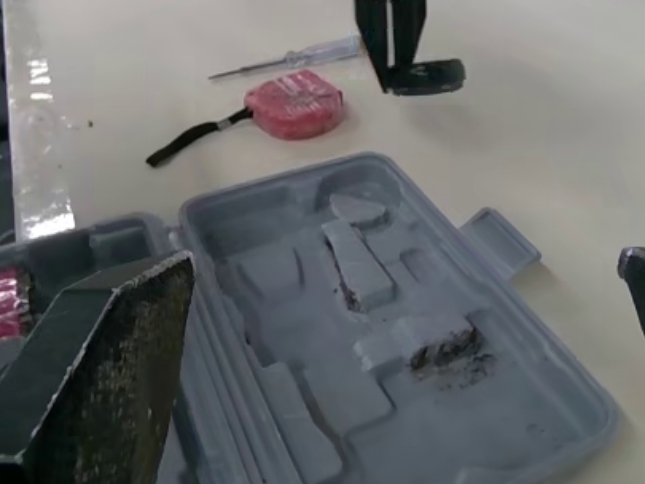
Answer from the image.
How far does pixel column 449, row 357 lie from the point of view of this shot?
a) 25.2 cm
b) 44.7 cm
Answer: a
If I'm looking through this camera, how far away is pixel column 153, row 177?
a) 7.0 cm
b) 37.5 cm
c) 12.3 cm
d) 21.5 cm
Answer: b
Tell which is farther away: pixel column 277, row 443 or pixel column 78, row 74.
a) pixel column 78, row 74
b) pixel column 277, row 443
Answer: a
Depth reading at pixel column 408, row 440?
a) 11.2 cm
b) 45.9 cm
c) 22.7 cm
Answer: c
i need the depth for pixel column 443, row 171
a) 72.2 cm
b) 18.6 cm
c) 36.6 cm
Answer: c
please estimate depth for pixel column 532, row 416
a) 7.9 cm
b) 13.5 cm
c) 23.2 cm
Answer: c
